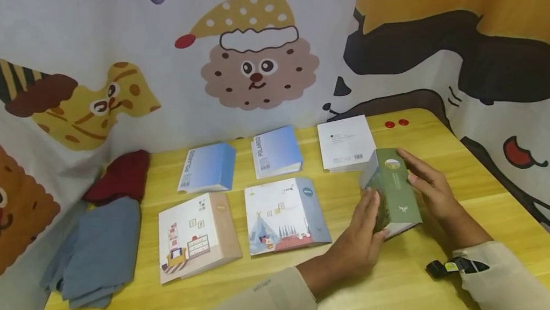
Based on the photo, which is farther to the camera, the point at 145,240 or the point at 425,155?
the point at 425,155

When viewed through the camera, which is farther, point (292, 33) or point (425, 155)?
point (425, 155)

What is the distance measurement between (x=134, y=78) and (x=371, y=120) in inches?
25.62

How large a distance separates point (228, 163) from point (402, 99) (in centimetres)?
55.7

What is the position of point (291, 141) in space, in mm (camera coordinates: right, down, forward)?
(46, -40, 696)

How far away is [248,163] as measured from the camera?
70.5cm

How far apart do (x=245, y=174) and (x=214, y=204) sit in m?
0.127

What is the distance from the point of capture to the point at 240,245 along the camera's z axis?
54.7 cm

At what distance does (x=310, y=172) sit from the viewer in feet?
2.167

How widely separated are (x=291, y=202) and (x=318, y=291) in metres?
0.198

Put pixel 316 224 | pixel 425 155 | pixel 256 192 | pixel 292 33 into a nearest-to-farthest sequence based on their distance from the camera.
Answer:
pixel 292 33, pixel 316 224, pixel 256 192, pixel 425 155

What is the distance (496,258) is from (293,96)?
0.529m

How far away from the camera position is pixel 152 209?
630 millimetres

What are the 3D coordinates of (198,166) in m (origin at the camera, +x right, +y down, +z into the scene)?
(-0.205, 0.033, 0.682)

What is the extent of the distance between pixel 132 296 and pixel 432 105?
91.8cm

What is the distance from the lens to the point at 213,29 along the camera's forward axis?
1.531 feet

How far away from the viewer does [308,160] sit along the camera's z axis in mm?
696

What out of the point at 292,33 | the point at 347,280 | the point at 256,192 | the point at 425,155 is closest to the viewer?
the point at 347,280

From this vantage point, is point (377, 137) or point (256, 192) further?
point (377, 137)

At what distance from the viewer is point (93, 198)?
2.093ft

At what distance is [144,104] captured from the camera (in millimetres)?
588

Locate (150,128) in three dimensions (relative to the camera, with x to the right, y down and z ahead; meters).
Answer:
(-0.319, -0.076, 0.651)

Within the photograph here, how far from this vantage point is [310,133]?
0.777m
